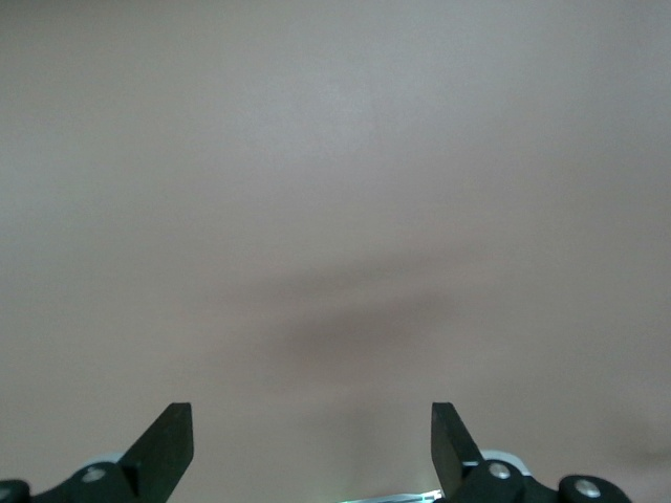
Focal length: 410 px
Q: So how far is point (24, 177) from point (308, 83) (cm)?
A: It's about 43.5 cm.
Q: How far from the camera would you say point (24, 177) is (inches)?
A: 23.1 in from the camera.
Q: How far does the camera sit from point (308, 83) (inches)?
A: About 21.7 in.
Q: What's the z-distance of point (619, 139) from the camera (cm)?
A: About 55.5 cm.
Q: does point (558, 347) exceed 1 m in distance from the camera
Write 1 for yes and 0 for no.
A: 0
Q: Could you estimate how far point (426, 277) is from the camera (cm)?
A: Roughly 60.1 cm.
